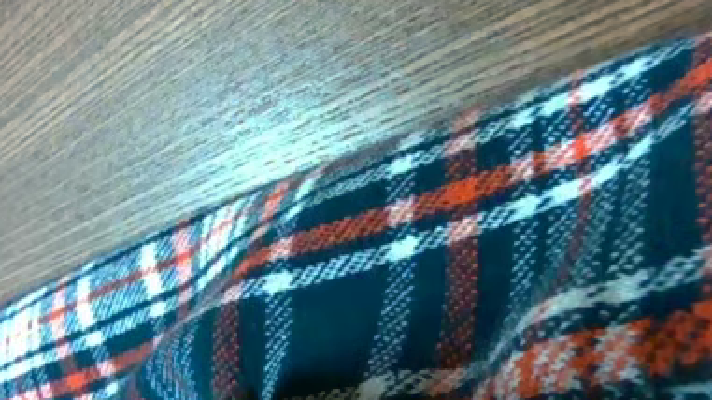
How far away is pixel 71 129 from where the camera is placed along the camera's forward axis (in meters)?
0.194

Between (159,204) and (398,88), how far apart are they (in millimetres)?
85

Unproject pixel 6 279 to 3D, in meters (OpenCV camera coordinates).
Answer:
(-0.128, 0.029, 0.233)

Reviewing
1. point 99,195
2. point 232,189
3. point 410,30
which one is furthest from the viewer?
point 99,195

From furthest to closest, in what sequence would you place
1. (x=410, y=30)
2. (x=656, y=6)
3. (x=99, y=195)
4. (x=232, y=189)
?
(x=99, y=195)
(x=232, y=189)
(x=410, y=30)
(x=656, y=6)

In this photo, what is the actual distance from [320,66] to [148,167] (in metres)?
0.067

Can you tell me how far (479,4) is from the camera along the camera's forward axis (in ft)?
0.379

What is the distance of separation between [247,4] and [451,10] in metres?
0.053

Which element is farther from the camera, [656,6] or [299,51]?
[299,51]

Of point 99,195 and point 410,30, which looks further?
point 99,195

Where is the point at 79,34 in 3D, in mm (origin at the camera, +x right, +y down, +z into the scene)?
(-80, -48, 183)

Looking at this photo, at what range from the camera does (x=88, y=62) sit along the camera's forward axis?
183 mm

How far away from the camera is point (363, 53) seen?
132 millimetres

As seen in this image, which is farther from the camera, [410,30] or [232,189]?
[232,189]

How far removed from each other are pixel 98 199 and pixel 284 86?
0.083 meters

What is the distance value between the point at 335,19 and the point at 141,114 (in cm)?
7.1

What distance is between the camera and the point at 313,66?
14.0 cm

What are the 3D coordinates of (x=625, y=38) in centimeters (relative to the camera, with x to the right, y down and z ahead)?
(4.7, -2.8, 10.2)

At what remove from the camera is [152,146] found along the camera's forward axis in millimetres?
175

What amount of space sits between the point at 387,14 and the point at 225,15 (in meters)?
0.046

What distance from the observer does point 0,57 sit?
20.7 centimetres

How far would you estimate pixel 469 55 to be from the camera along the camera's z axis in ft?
0.389

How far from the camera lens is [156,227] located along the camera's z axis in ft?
0.595
